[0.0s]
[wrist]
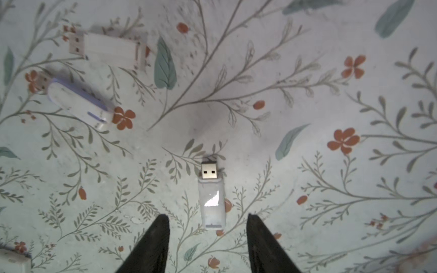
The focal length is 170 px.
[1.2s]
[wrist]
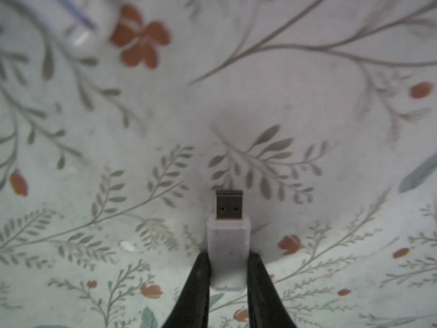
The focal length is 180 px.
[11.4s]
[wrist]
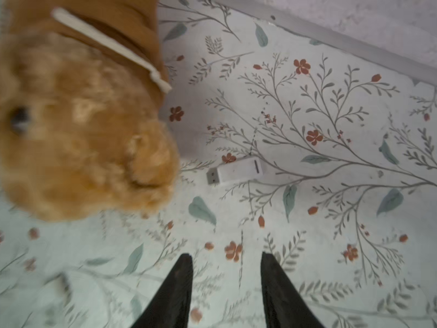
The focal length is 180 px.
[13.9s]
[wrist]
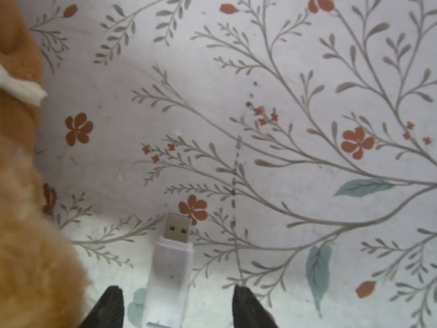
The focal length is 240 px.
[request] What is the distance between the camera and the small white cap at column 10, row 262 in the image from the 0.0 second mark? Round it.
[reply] 6 inches
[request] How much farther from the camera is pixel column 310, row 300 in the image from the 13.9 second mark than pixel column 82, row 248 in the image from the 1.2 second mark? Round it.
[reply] 1 inch
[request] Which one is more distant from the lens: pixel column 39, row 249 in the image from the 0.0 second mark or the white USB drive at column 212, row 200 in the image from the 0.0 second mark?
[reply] pixel column 39, row 249 in the image from the 0.0 second mark
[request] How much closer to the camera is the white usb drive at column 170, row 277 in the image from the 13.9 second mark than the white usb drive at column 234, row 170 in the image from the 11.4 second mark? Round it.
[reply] 2 inches
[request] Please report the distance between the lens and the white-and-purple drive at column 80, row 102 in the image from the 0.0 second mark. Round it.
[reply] 5 inches
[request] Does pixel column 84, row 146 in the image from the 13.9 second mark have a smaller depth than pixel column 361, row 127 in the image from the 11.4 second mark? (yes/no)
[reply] yes
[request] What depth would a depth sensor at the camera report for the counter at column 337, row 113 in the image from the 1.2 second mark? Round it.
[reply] 3 inches
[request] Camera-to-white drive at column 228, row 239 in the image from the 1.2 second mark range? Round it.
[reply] 3 inches
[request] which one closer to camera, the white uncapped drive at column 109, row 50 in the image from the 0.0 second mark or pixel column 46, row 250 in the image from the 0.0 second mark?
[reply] the white uncapped drive at column 109, row 50 in the image from the 0.0 second mark
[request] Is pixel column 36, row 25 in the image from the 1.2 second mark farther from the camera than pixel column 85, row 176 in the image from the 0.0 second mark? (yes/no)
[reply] no
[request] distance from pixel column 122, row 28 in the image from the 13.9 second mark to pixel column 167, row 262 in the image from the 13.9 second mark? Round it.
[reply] 5 inches
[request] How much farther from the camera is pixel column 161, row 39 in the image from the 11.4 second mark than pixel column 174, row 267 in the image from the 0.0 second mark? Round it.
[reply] 2 inches
